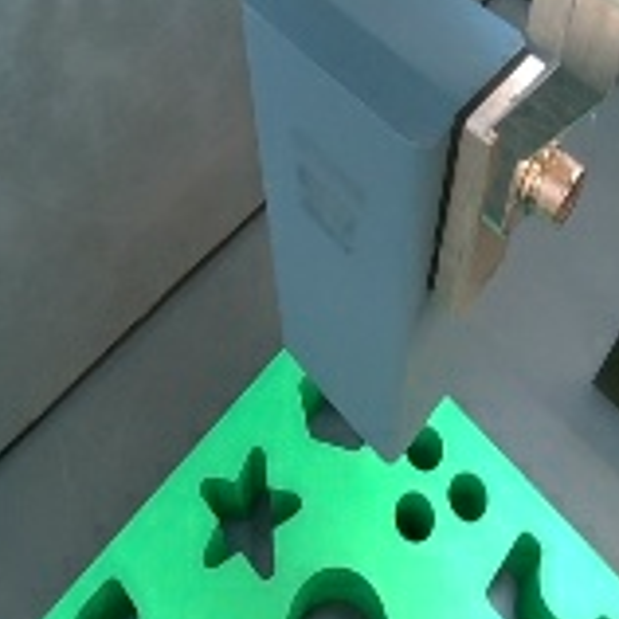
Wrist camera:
Which one is closer up, the spot at (444,295) or the spot at (252,436)?

spot at (444,295)

From the camera's point of view, is the spot at (221,354) or the spot at (37,570) farther away?

spot at (221,354)

depth from camera for the spot at (605,483)
Use centimetres. Just the number.

38.4

Depth check: is the spot at (417,401) in front of the spot at (95,495) from the camera's point of view? Return a boolean.

True

